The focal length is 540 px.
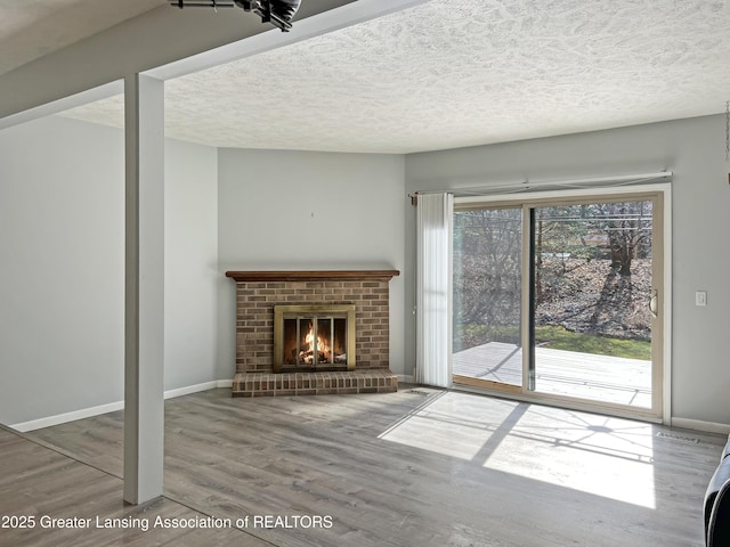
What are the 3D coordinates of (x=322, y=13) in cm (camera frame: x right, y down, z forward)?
(-17, -104, 215)

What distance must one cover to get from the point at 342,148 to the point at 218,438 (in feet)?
10.5

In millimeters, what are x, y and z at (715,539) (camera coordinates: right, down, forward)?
(1265, 960, 1949)

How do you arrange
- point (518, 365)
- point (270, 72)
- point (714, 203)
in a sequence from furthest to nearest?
point (518, 365) → point (714, 203) → point (270, 72)

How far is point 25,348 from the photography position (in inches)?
172

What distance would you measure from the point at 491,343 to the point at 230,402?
105 inches

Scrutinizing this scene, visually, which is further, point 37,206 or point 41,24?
point 37,206

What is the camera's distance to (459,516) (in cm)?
288

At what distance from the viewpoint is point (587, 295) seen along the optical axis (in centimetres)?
502

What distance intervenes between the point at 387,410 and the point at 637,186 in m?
2.93

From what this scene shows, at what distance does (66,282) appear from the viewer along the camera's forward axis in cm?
461

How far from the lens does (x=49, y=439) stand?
163 inches

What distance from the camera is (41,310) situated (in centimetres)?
446

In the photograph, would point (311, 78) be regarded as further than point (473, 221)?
No

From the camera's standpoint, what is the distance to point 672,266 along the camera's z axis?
4.52 m

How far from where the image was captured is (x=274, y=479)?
11.0ft

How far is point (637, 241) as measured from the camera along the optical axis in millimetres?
4762

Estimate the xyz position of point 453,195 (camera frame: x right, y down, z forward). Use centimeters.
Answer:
(94, -83, 575)

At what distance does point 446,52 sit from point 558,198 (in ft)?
8.01

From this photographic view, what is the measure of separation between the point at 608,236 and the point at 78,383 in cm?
487

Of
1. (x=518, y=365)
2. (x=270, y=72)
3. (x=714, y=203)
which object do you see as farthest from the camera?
(x=518, y=365)

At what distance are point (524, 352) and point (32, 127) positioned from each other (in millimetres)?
4782
